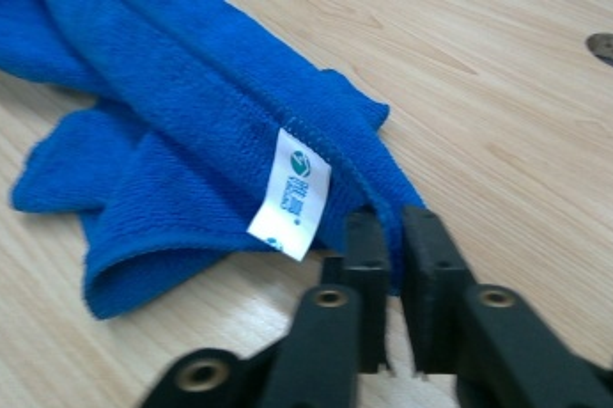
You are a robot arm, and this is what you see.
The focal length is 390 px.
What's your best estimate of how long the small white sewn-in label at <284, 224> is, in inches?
1.2 inches
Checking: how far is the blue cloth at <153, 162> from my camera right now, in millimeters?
132 millimeters
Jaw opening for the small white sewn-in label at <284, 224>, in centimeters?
1.7 centimeters
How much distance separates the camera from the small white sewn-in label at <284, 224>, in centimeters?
11.3 centimeters
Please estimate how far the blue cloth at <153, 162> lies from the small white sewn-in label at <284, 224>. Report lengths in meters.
0.057 meters
